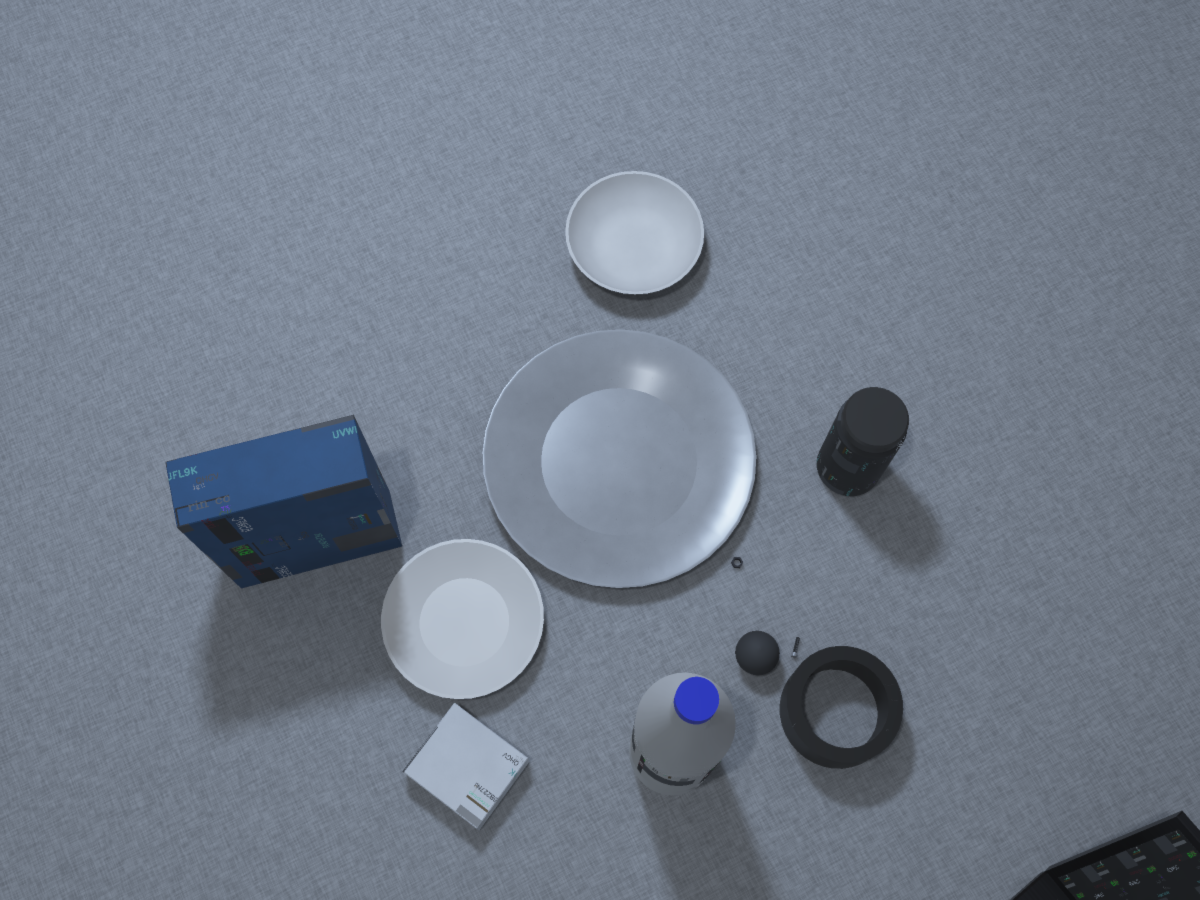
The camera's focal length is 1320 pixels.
Prompt: Can you see whether the plate seen at (x=619, y=458) or the box seen at (x=285, y=502) is farther from the camera?
Response: the plate

Prompt: Give me the depth of the spot at pixel (x=379, y=526).
Response: about 1.17 metres

Prompt: So how far is the plate seen at (x=619, y=458) from the spot at pixel (x=308, y=662)?
Response: about 0.35 metres

